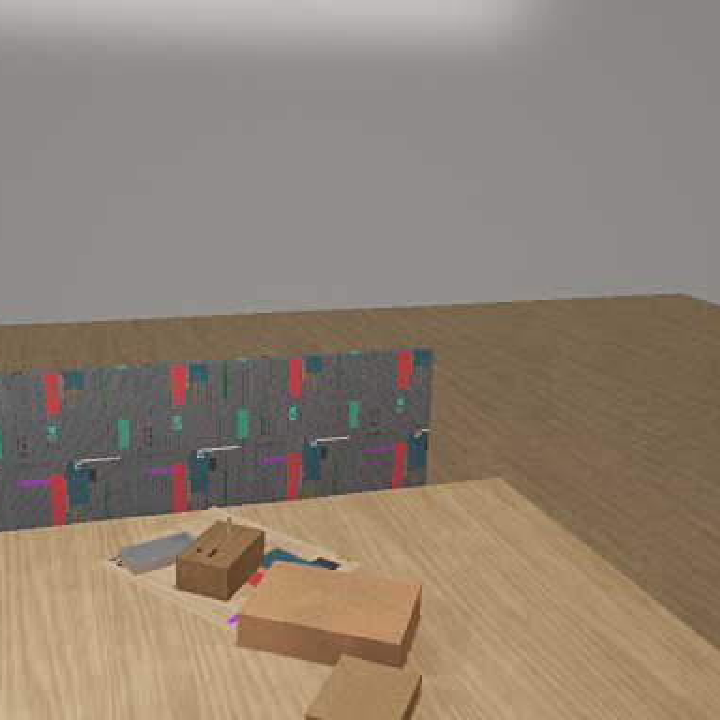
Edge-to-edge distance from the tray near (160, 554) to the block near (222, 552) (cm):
0.9
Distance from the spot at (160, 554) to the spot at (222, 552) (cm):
11.9
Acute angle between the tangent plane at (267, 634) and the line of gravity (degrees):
0
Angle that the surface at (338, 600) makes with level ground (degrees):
0
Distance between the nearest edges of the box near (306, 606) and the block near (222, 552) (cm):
4.3
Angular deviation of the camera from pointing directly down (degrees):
74
